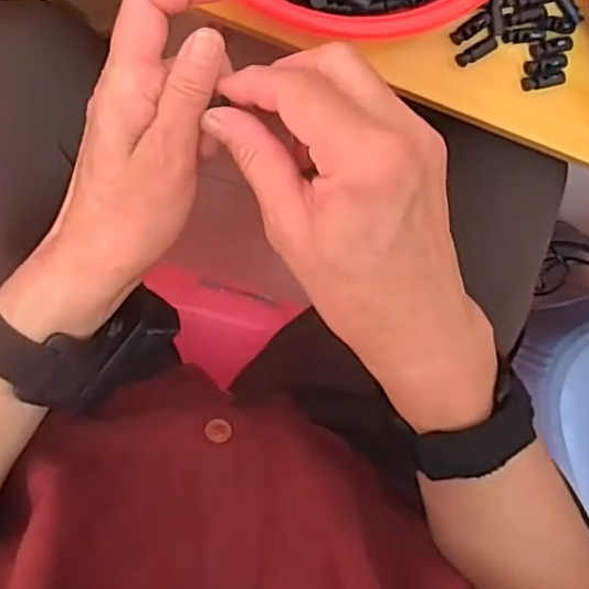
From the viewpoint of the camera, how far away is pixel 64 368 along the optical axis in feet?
0.97

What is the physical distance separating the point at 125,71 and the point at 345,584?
218 mm

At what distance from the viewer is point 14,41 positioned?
0.39 metres

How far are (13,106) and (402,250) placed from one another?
0.968 feet

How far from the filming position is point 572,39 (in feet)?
1.28

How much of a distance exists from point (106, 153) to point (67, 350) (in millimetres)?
91

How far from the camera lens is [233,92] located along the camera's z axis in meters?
0.26

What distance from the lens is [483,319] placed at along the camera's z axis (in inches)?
11.12

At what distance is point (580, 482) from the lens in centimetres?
68.7

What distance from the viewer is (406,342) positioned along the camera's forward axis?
254 mm

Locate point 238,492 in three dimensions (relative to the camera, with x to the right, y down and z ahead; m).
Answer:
(-0.028, 0.087, 0.330)

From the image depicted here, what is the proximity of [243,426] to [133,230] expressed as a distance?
0.13 m

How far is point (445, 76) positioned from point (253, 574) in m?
0.28

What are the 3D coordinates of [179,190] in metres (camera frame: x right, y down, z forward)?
(-0.048, -0.044, 0.268)

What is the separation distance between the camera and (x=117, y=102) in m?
0.25

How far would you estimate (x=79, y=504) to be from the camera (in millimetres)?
294

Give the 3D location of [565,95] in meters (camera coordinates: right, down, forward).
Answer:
(0.163, -0.123, 0.401)
